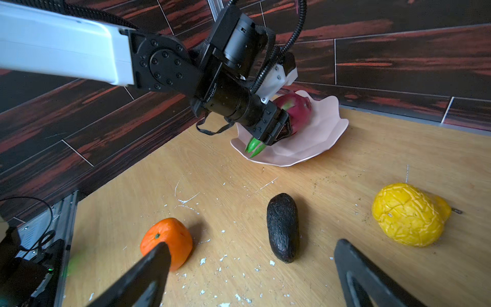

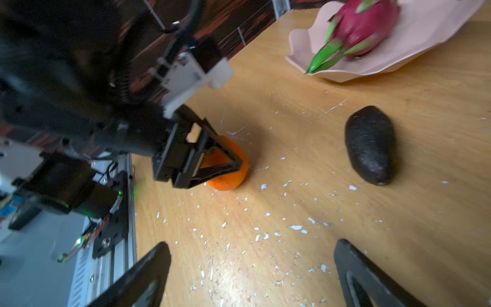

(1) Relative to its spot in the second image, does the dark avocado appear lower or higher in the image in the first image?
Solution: lower
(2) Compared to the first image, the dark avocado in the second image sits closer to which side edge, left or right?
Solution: right
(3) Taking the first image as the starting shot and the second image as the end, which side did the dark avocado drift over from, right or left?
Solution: left
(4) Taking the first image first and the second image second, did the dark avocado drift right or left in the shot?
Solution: right
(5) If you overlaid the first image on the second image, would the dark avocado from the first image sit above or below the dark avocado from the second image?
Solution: below
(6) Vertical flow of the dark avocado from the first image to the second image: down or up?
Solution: up
